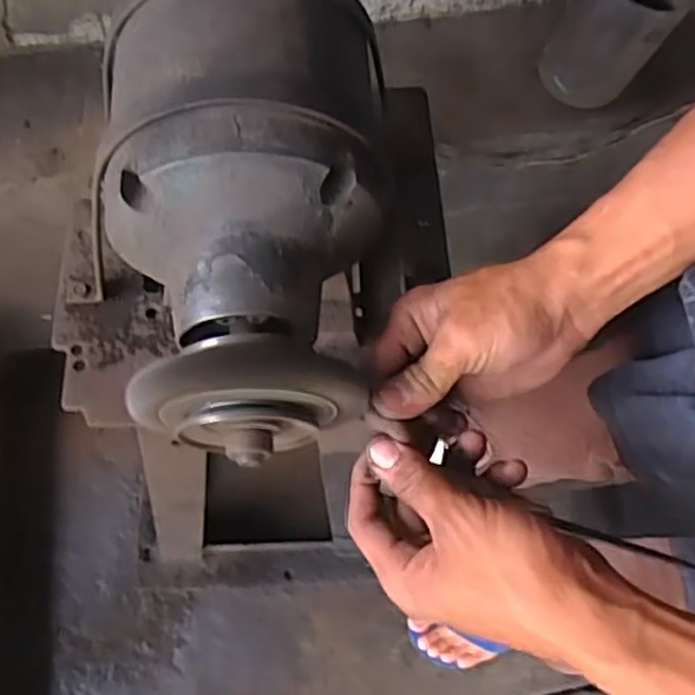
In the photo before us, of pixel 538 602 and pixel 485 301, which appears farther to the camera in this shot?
pixel 485 301

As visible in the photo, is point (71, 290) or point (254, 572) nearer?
point (71, 290)

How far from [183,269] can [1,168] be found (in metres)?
0.65

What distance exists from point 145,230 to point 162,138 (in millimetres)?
51

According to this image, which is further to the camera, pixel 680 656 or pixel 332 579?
pixel 332 579

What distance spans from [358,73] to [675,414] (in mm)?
268

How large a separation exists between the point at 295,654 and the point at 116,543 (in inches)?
13.40

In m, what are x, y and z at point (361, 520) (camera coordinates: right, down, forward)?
(0.007, 0.092, 0.414)

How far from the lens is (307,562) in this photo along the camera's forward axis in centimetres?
126.2

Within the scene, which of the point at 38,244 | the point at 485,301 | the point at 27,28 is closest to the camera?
the point at 485,301

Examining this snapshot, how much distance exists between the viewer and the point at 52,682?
3.876ft

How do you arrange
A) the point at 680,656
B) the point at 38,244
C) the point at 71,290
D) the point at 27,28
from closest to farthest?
the point at 680,656 < the point at 71,290 < the point at 27,28 < the point at 38,244

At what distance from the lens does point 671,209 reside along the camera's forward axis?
14.93 inches

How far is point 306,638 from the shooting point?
1.23 meters

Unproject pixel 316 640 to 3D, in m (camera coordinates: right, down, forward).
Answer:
(-0.052, 0.457, 1.228)

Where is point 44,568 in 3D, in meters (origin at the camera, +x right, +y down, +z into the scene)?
(-0.503, 0.362, 1.239)

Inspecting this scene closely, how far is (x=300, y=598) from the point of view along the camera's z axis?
124.6 centimetres

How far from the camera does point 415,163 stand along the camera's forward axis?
60.8 cm

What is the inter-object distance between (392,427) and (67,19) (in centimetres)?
75.8

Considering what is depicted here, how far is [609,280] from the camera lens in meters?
0.39

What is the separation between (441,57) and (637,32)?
0.849 ft

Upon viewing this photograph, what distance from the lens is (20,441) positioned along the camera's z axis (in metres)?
1.27

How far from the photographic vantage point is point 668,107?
1.00m
